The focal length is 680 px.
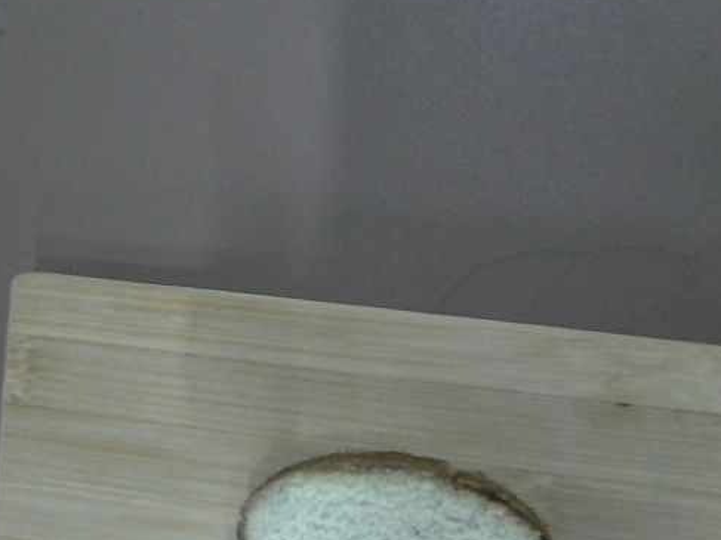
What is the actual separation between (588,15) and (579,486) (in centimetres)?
14.3

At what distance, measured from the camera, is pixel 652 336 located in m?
0.21

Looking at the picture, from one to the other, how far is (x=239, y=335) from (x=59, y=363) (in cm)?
5.9

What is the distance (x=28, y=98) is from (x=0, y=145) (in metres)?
0.02

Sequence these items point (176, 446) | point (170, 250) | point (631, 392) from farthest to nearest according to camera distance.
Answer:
point (170, 250)
point (176, 446)
point (631, 392)

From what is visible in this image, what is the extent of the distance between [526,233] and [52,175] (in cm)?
16.2

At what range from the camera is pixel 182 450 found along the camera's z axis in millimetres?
212

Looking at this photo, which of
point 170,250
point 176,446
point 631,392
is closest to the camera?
point 631,392

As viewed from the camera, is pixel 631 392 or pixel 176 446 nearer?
pixel 631 392

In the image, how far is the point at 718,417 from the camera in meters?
0.19

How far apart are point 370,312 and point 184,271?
0.228 ft

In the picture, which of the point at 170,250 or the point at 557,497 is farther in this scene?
the point at 170,250

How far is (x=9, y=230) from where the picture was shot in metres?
0.24

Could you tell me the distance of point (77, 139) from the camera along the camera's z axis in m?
0.24

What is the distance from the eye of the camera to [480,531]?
19.5 centimetres

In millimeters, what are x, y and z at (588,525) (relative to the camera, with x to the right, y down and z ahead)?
(66, 74, 194)

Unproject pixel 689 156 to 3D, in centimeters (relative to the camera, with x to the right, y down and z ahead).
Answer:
(10.1, -3.5, 20.8)

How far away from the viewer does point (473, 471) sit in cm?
19.8

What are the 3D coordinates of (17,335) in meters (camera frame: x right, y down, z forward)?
(-0.110, 0.021, 0.225)

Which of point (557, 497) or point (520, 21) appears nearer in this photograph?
point (557, 497)

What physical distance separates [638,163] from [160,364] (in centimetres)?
16.1

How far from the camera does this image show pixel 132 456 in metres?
0.21

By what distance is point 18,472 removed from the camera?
223 millimetres
